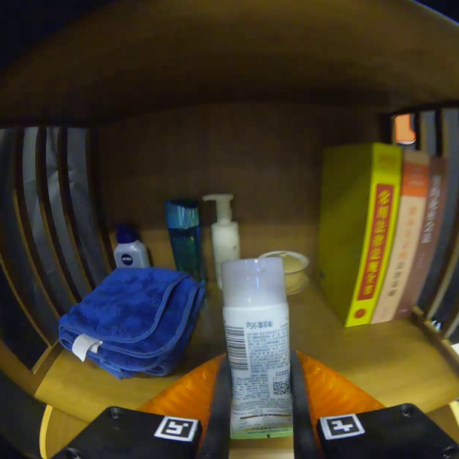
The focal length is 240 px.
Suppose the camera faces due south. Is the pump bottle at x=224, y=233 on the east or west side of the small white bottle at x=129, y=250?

west

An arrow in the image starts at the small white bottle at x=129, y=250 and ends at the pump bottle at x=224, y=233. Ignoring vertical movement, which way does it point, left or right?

right

